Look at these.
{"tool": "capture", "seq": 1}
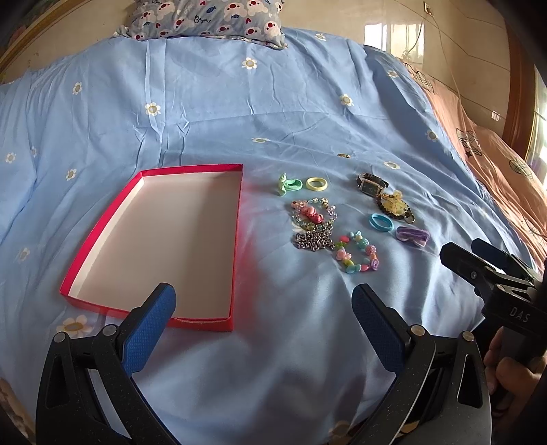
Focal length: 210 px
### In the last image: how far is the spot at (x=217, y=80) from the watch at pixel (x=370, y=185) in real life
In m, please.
0.521 m

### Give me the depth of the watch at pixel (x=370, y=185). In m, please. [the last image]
0.334 m

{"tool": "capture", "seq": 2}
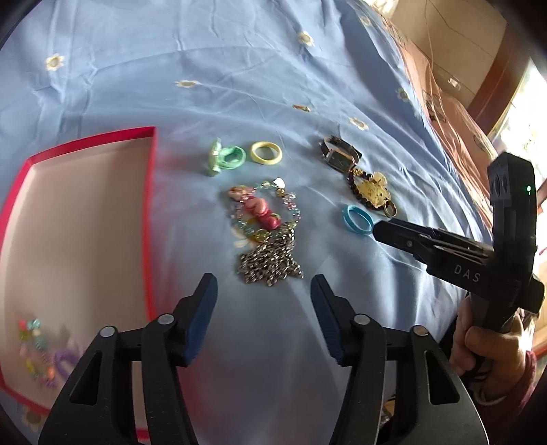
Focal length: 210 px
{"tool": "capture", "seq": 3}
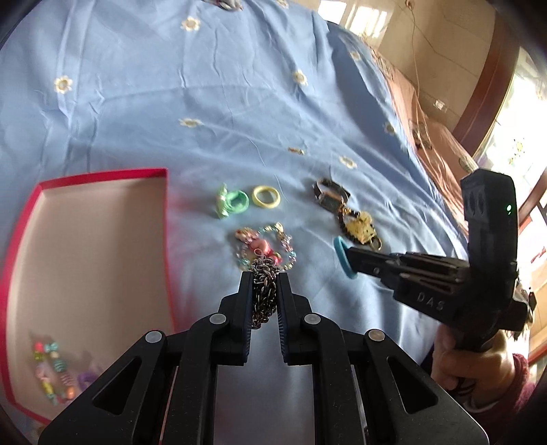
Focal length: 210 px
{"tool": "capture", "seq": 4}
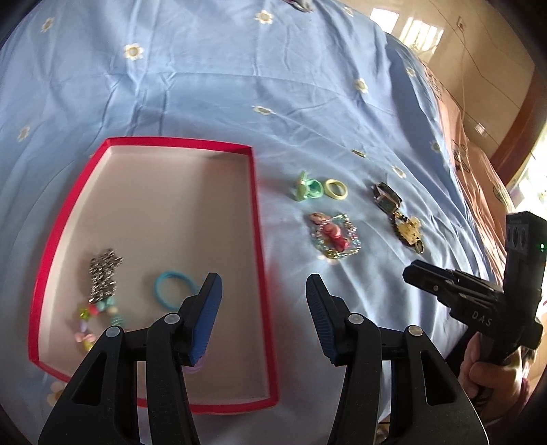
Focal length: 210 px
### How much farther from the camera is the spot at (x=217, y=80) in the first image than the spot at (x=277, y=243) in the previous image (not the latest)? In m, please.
0.272 m

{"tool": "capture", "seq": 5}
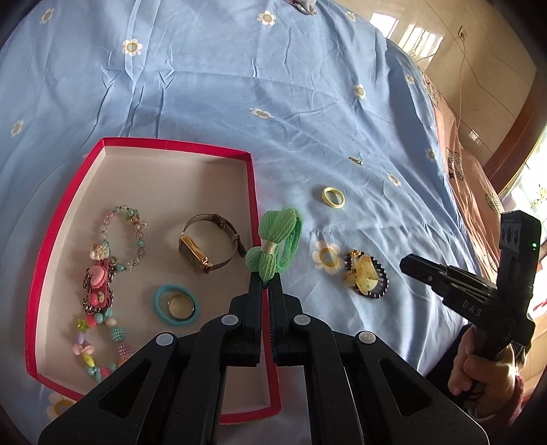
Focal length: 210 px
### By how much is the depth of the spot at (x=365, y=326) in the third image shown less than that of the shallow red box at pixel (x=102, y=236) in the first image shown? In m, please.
0.061 m

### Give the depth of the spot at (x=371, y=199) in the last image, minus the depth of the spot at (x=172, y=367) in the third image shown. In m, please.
0.266 m

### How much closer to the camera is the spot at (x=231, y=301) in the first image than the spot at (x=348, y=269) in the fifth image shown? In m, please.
0.067 m

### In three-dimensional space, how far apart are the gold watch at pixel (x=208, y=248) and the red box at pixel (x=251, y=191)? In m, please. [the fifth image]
0.081 m

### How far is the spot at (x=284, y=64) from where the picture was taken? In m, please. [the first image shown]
0.530 m

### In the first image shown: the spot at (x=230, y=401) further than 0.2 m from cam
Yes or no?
No

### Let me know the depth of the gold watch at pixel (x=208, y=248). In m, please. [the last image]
0.202 m

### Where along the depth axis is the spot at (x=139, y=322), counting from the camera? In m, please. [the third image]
0.147 m

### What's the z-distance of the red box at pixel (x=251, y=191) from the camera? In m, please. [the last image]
0.238 m

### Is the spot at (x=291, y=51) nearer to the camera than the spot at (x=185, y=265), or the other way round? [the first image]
The spot at (x=185, y=265)

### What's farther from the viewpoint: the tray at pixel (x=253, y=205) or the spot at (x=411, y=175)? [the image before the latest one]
The spot at (x=411, y=175)

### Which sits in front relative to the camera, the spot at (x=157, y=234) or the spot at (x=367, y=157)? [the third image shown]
The spot at (x=157, y=234)

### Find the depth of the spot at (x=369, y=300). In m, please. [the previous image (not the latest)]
0.199 m

